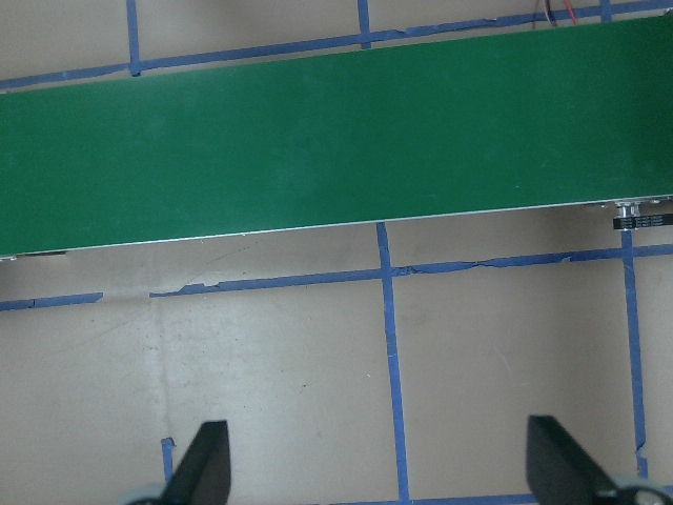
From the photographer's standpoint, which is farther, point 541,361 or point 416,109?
point 541,361

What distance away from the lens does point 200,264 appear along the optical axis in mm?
517

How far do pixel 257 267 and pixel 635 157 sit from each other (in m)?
0.366

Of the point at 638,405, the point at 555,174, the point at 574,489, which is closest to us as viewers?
the point at 574,489

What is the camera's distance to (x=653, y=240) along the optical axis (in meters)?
0.483

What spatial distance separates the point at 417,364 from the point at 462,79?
0.279 m

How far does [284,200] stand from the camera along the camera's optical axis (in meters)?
0.431

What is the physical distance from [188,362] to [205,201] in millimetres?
189

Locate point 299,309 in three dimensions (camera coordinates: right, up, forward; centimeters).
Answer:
(-4.3, -6.1, 51.1)

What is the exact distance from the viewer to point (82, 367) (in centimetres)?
52.9

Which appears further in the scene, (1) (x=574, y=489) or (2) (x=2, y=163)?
(2) (x=2, y=163)

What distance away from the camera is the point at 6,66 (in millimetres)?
528

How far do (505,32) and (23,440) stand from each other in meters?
0.672

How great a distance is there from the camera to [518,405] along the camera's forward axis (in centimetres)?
49.6

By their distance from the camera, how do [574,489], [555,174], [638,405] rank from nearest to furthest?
[574,489] → [555,174] → [638,405]

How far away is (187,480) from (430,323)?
0.409m

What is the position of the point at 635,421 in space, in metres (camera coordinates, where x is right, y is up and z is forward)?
(0.297, -0.171, 0.488)

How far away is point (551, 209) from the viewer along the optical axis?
1.607ft

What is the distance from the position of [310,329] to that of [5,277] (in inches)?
13.47

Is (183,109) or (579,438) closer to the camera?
(183,109)

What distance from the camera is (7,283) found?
1.750ft

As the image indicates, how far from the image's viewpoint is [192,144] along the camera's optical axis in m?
0.436

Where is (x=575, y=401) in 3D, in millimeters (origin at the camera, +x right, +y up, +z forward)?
(238, -151, 492)
